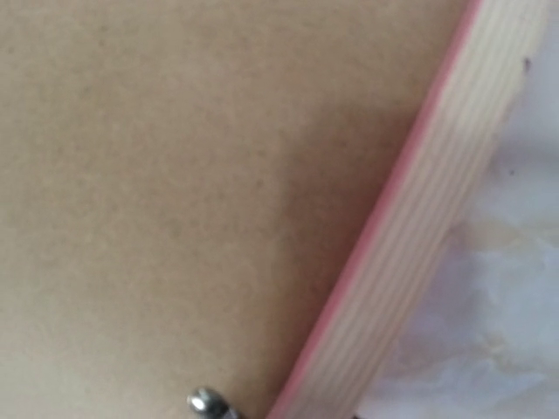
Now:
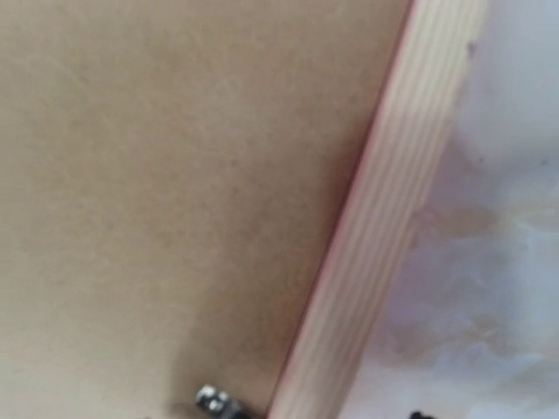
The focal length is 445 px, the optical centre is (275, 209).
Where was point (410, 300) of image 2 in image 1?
[423, 311]
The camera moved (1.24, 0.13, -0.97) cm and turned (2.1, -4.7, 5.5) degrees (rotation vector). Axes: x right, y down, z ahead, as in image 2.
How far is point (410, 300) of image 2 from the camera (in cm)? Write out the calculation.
In image 1: (423, 311)
Lens distortion: too large to triangulate
Estimated depth ≈ 10.8 cm
